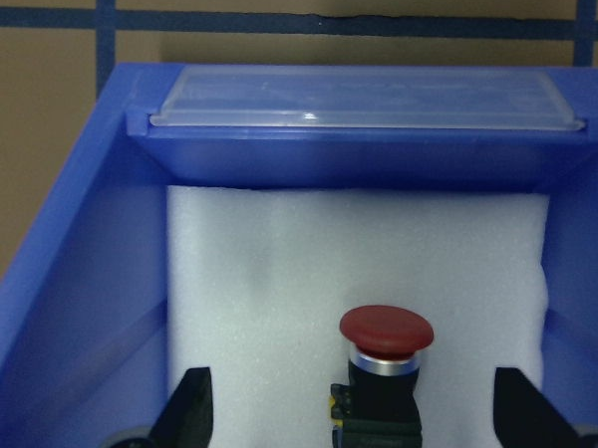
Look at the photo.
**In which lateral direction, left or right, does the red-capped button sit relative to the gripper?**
right

